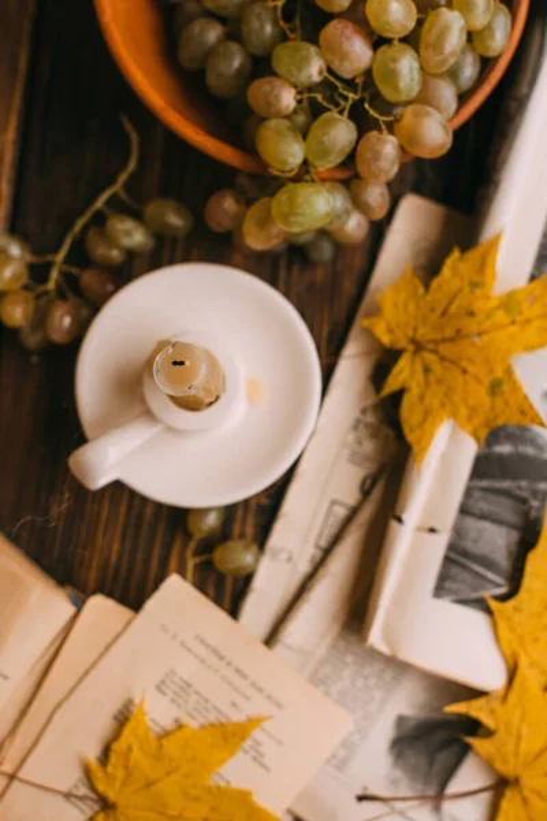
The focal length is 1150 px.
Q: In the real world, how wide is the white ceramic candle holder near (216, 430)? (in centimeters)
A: 12.0 centimeters.
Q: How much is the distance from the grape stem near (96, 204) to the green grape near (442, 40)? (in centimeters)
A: 20.4 centimeters.
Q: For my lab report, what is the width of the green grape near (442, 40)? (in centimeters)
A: 2.0 centimeters.
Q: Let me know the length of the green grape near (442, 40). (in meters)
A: 0.030 meters.
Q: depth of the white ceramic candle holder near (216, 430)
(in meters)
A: 0.568 meters.
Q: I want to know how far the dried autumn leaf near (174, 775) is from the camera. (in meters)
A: 0.566 meters.
